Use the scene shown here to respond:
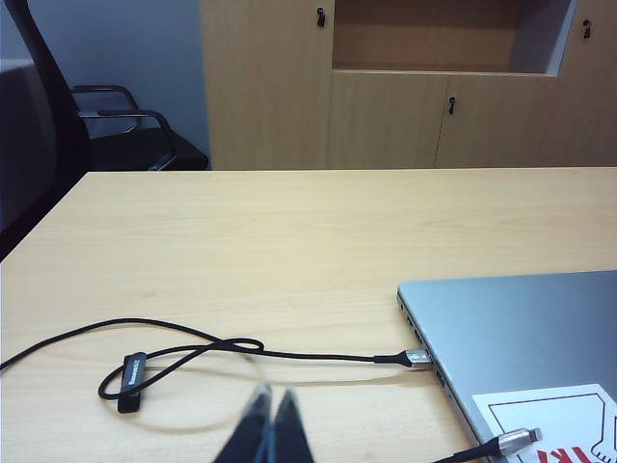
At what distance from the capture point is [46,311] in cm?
37.6

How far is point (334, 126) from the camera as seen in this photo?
1919 mm

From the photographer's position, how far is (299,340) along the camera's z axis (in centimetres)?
35.2

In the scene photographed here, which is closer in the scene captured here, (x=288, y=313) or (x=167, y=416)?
(x=167, y=416)

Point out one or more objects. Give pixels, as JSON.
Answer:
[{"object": "cable", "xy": [192, 349]}]

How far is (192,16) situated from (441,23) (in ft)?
4.018

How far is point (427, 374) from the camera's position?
1.060ft

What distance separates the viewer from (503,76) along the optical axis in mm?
1924

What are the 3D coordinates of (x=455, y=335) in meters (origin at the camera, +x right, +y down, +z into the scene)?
(0.105, 0.078, 0.332)

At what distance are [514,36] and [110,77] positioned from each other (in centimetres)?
206.6

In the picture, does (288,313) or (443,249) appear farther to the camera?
(443,249)

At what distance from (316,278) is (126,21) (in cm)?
212.4

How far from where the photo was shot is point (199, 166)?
190.0 cm

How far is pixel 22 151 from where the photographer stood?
5.996 feet

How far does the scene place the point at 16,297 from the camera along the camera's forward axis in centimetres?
39.2

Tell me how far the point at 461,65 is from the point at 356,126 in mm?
819

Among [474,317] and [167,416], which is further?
[474,317]

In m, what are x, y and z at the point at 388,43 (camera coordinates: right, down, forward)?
(0.361, -0.955, 2.224)
